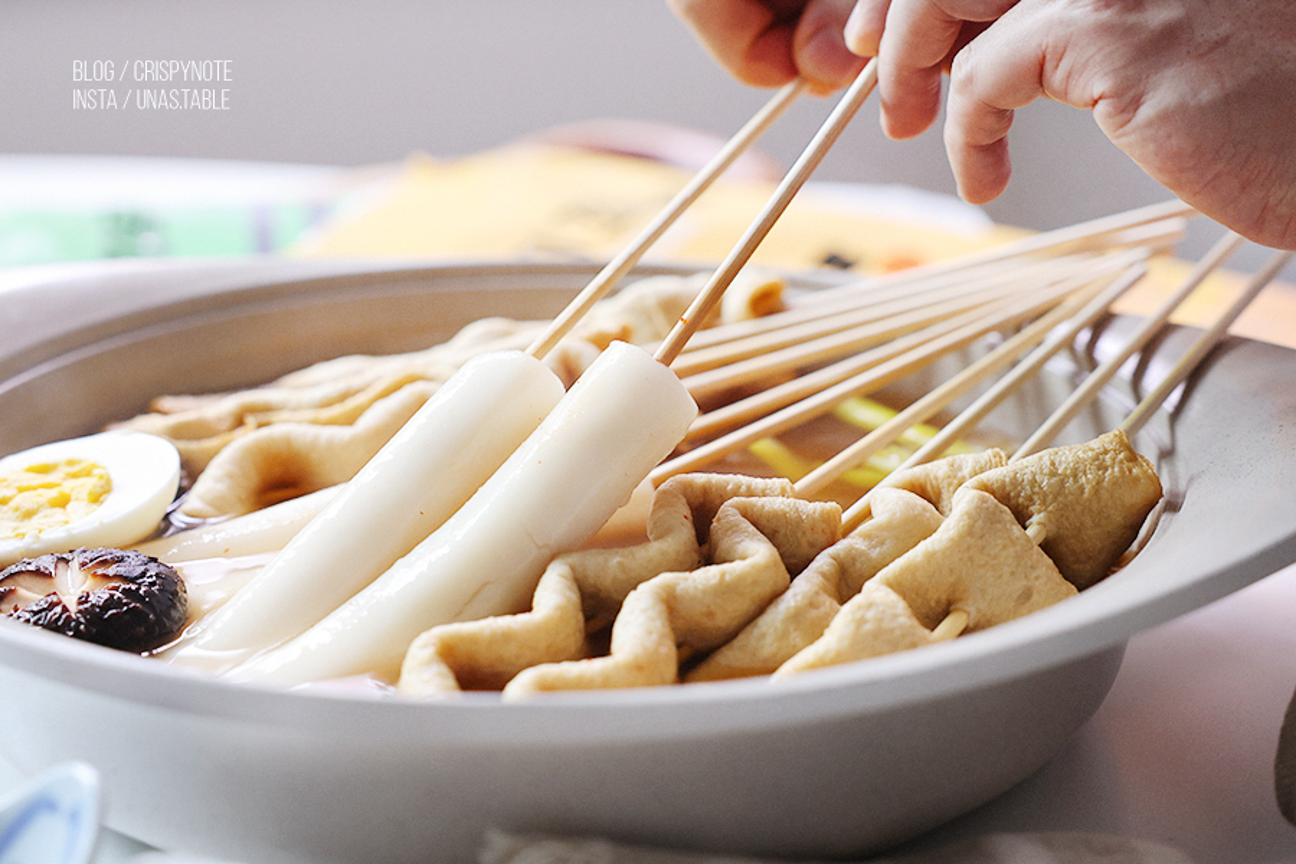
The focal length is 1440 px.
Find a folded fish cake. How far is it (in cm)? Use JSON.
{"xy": [942, 586], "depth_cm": 33.4}
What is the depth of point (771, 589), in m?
0.33
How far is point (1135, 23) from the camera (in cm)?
34.6
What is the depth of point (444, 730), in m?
0.26
